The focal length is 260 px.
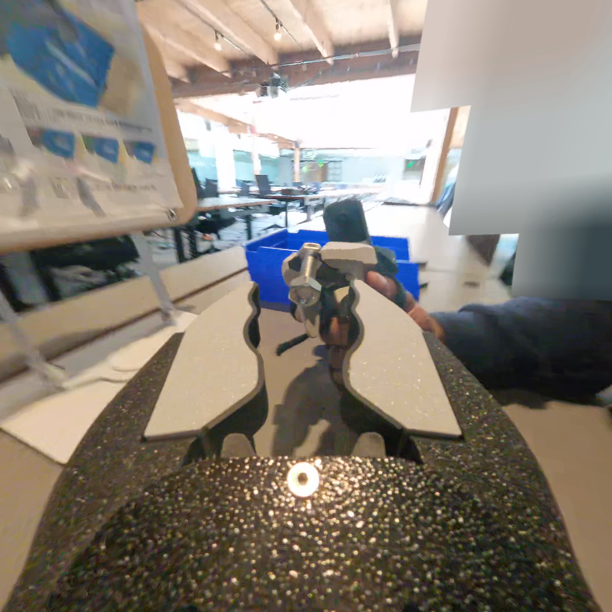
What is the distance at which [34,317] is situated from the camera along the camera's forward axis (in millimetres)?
393

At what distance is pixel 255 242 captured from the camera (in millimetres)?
469

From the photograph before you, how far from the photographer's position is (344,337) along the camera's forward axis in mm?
217

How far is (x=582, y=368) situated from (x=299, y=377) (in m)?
0.29

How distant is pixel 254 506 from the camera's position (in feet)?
0.15

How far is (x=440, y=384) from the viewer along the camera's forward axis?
72 millimetres

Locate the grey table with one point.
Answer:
(291,338)

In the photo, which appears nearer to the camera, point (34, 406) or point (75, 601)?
point (75, 601)

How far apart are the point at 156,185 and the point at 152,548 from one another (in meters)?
0.38

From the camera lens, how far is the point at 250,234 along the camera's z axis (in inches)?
134.49

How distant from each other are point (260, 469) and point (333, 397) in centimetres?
22.8

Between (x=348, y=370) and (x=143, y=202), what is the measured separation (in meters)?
0.34

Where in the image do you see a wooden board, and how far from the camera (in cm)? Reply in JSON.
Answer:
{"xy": [83, 132], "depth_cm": 25.4}

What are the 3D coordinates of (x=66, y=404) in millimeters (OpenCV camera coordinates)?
(-224, 93, 240)

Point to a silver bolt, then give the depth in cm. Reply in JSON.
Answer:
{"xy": [309, 265], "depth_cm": 15.4}

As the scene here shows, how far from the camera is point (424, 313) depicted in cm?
22.7

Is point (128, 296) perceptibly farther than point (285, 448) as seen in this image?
Yes

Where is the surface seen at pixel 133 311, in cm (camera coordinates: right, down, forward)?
(-28.6, 0.9, 42.5)

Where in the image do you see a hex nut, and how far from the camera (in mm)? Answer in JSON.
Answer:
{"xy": [304, 285], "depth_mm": 141}

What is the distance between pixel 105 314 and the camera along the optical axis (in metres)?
0.41

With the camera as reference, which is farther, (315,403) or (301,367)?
(301,367)
